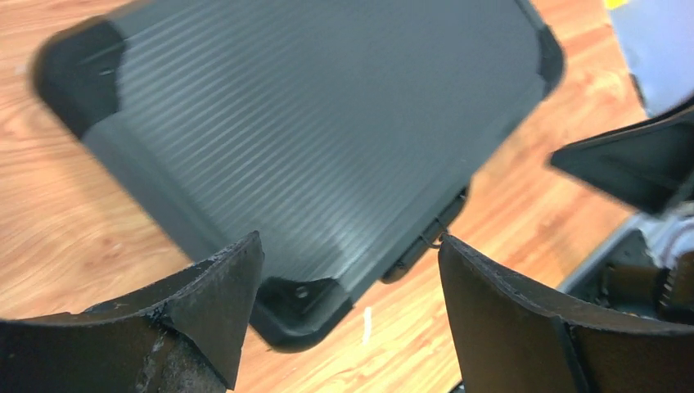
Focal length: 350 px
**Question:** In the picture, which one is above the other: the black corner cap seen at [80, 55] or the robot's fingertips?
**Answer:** the black corner cap seen at [80, 55]

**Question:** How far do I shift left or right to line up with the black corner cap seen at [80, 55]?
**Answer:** left 13.1 cm

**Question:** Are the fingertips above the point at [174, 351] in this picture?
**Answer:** yes

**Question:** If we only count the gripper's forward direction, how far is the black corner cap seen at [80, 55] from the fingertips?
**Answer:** 8.0 cm

